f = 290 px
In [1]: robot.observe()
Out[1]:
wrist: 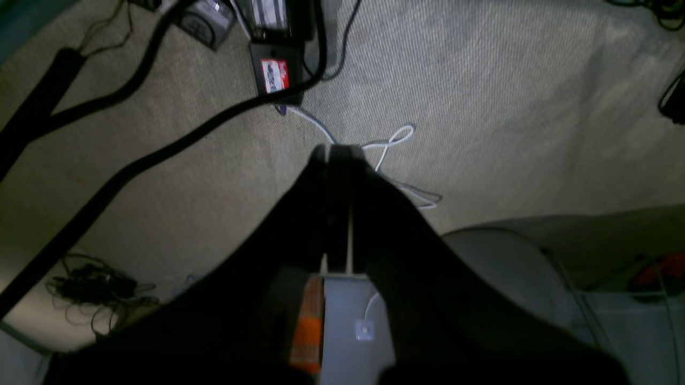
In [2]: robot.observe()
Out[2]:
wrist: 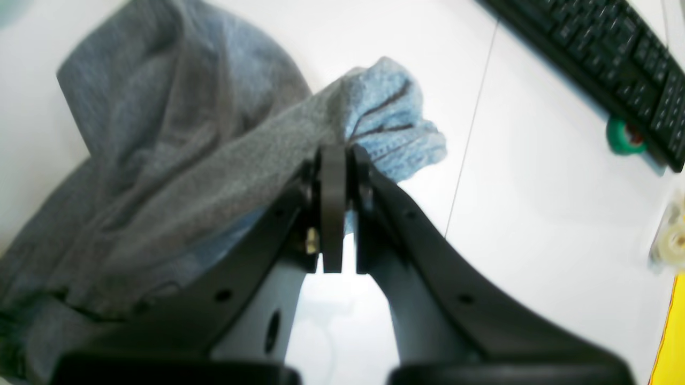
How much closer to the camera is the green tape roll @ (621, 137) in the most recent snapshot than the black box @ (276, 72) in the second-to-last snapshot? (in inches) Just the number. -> 9.7
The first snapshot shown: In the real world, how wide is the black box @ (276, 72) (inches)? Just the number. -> 3.8
